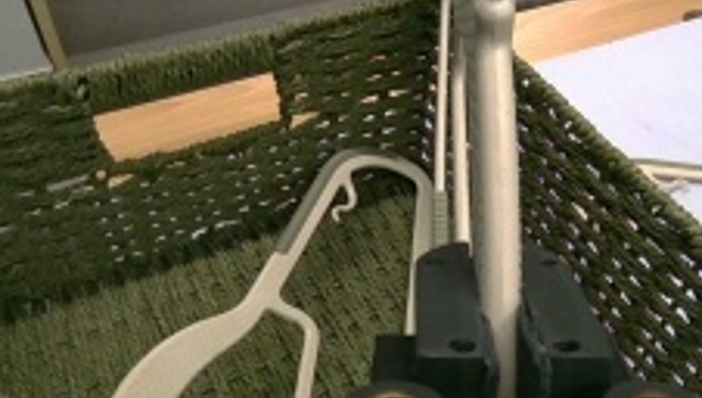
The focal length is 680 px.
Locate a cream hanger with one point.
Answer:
(492,122)

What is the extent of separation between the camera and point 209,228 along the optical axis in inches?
14.31

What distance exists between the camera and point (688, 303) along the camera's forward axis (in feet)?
0.774

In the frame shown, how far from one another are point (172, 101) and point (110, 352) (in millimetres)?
214

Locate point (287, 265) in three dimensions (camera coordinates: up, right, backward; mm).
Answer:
(-30, -27, -297)

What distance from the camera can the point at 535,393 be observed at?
7.7 centimetres

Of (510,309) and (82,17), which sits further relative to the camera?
(82,17)

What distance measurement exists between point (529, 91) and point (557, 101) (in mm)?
18

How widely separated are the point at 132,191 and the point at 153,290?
0.171 feet

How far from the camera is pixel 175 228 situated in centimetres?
35.3

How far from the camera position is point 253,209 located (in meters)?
0.368

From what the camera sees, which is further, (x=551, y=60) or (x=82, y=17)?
(x=82, y=17)

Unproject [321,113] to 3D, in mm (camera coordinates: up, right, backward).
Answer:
(43, -14, -350)

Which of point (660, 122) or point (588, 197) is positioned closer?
point (588, 197)

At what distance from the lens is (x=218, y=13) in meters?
1.732

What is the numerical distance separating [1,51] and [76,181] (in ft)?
3.961

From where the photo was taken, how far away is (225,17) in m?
1.725

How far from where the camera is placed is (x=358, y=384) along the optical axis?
305mm
